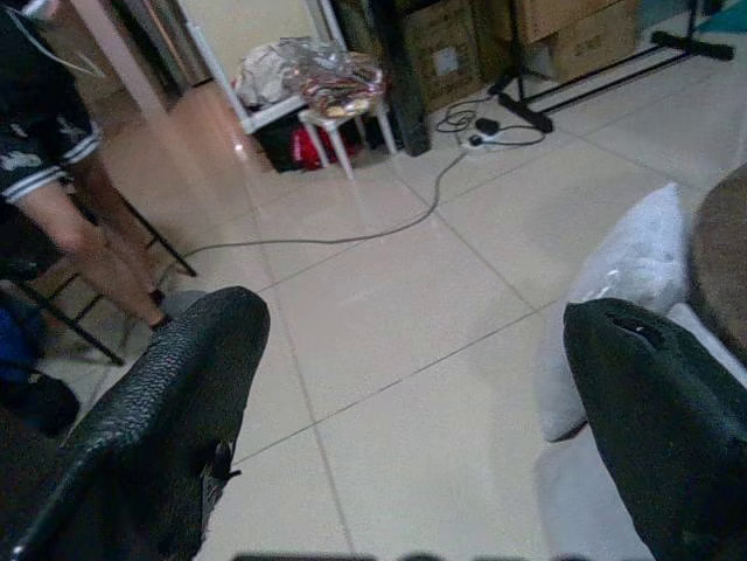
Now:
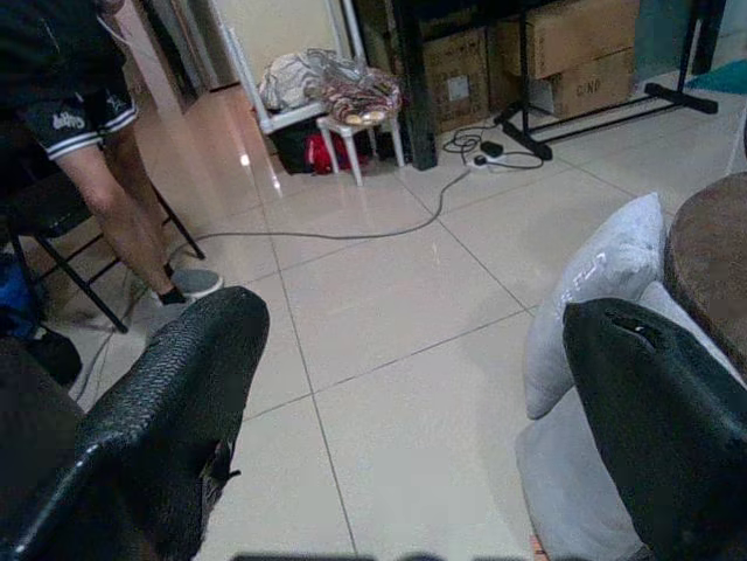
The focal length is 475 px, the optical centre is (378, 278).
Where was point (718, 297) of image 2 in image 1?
out of view
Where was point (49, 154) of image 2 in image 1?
[7, 198]
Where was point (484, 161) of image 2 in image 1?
[480, 141]
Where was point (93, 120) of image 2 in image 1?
[51, 154]
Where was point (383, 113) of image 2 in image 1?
[367, 101]
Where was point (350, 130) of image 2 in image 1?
[334, 122]
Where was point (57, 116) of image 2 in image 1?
[7, 156]
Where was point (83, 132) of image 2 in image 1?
[40, 169]
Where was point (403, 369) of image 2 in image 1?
[408, 390]
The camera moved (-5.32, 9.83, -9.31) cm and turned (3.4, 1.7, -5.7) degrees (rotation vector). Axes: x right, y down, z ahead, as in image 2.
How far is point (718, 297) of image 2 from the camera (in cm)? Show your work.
Match in image 1: out of view, so can't triangulate
Depth by eye ≈ 61.1 cm
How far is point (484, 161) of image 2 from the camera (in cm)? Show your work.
Match in image 1: (480, 141)
Lens distortion: small
Corrected for the turn = (480, 141) rotated by (-3.4, -1.7, 5.7) degrees = (475, 182)
Parallax in y = 182 - 161 = 21 px
Pixels from centre = 182 - 278 = -96 px
Depth = (focal length · move down - pixels from centre · move ahead) / parallax = (475 · 9.83 - (-96) · (-9.31)) / 21 = (4669.25 - 893.76) / 21 = 3775.49 / 21 = 179.8 cm
